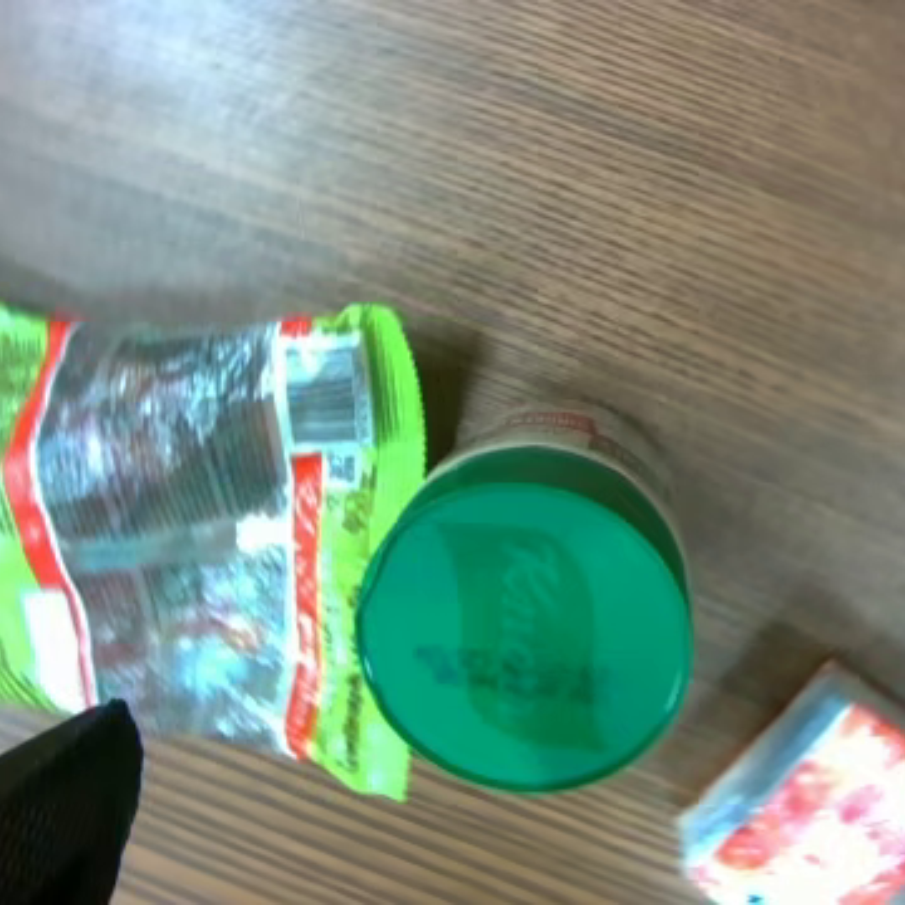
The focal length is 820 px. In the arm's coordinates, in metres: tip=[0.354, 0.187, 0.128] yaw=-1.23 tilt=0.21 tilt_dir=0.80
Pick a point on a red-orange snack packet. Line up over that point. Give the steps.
Red-orange snack packet: pixel (803, 828)
Spot straight below the gripper: (562, 563)
Offset right in the image ≈ 0.062 m
Offset up in the image ≈ -0.094 m
Image right, in the arm's axes = (cos(yaw), sin(yaw)) = (cos(-1.23), sin(-1.23)) = (0.334, -0.942)
Image up, in the arm's axes = (-sin(yaw), cos(yaw)) = (0.942, 0.334)
Move = offset right * image right + offset up * image up = 0.062 * (0.334, -0.942) + (-0.094) * (0.942, 0.334) = (-0.068, -0.090) m
New position = tip + move = (0.354, 0.187) + (-0.068, -0.090) = (0.286, 0.097) m
Distance to move = sqrt((-0.068)^2 + (-0.090)^2) = 0.113 m
Lined up to begin with (within 0.02 m)? 0.113 >= 0.02, so no
